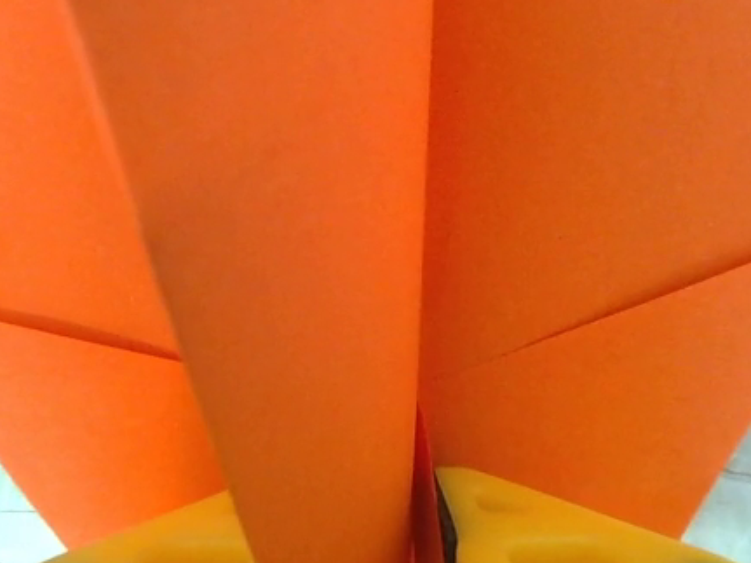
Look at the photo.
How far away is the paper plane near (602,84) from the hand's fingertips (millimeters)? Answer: 61 mm in a straight line.
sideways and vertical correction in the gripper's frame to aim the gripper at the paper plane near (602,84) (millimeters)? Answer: Shift 24 mm to the right and 55 mm up.
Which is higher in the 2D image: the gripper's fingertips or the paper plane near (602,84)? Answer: The paper plane near (602,84) is higher in the 2D image.
